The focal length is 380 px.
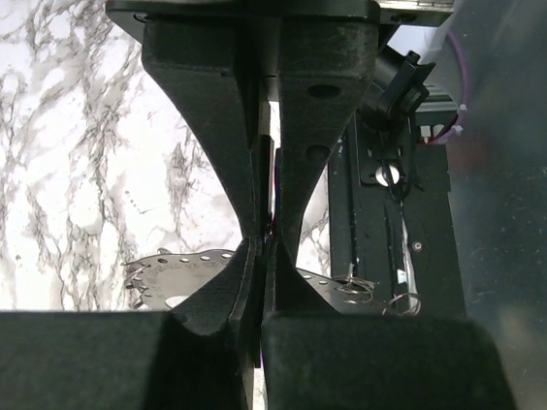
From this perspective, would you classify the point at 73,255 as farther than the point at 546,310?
Yes

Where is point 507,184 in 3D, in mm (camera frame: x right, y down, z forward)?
(300, -26, 475)

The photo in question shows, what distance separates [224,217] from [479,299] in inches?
12.85

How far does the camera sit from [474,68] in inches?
20.79

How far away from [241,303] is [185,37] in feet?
0.198

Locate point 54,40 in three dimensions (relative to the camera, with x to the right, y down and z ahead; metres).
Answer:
(-0.360, -0.271, 0.624)

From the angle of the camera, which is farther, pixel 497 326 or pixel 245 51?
pixel 497 326

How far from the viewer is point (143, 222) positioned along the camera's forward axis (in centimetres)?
51.1

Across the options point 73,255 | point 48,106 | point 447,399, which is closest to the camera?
point 447,399

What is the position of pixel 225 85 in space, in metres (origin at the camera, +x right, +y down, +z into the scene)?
(-0.011, -0.028, 0.090)

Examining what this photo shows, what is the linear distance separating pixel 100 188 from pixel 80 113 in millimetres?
131

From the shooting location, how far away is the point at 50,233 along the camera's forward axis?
521 millimetres

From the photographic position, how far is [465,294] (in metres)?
0.442

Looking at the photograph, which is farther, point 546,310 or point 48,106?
point 48,106

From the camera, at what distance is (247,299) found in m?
0.088

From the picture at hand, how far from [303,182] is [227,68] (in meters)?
0.055

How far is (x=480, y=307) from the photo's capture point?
43.6cm

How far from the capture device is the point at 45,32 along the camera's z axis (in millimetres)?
631

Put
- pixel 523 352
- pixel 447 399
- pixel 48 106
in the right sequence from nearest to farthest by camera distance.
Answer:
pixel 447 399 → pixel 523 352 → pixel 48 106

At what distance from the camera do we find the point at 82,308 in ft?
1.591

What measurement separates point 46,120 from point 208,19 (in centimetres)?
60.0

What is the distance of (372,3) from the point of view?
83 mm

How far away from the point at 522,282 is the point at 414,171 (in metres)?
0.182
